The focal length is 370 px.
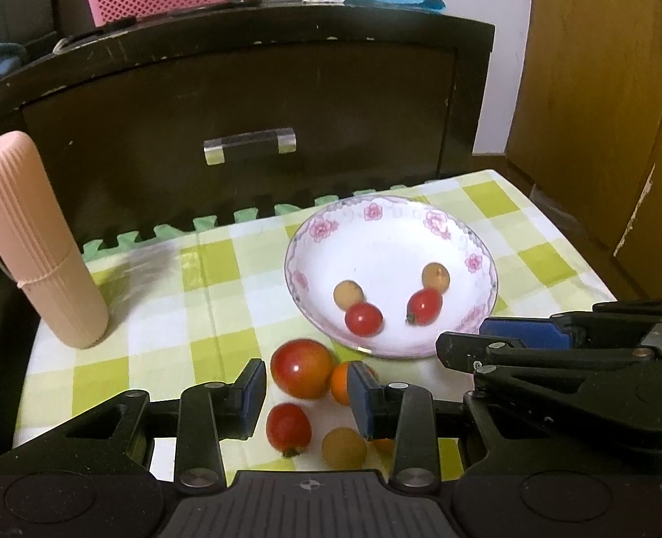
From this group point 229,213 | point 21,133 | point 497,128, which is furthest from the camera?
point 497,128

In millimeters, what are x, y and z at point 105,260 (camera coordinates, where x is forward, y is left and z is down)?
(343, 243, -12)

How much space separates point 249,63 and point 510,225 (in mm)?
330

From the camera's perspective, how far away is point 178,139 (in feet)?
1.07

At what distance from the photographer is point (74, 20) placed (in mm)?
373

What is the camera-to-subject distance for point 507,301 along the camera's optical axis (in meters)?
0.32

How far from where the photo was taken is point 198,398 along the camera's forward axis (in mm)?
91

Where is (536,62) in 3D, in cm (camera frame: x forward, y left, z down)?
(72.0, -53.1, -53.0)

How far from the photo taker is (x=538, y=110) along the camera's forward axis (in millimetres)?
772

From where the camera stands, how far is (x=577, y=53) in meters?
0.58

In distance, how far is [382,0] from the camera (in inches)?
15.46

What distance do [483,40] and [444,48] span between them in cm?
5.3

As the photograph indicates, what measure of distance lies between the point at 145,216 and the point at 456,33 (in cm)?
39.6

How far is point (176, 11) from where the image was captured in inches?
13.19

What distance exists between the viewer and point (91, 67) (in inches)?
9.51

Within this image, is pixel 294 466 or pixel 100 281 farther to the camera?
pixel 100 281

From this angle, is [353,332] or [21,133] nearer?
[21,133]

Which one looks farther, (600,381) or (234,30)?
(234,30)

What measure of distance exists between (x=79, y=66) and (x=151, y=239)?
0.666 feet

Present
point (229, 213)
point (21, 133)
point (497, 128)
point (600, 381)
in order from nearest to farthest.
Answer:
point (600, 381) < point (21, 133) < point (229, 213) < point (497, 128)

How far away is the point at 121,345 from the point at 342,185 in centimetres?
29.1

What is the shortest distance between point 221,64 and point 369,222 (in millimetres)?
212

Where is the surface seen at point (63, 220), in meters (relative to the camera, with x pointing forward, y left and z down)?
(0.216, 0.195, -0.038)
